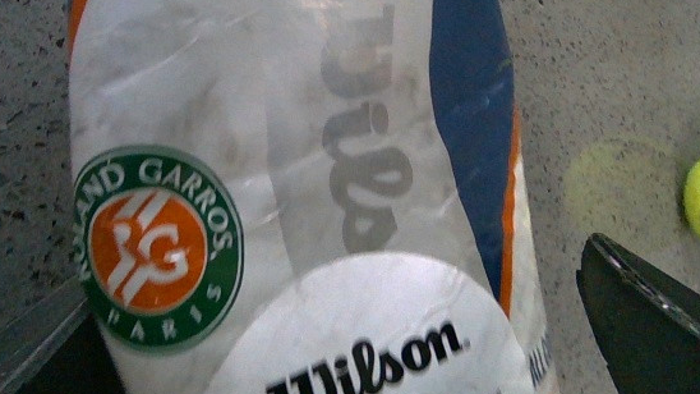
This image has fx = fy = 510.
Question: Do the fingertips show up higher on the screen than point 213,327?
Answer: Yep.

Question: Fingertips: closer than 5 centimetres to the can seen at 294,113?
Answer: Yep.

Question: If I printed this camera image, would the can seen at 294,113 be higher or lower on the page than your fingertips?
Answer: Higher.

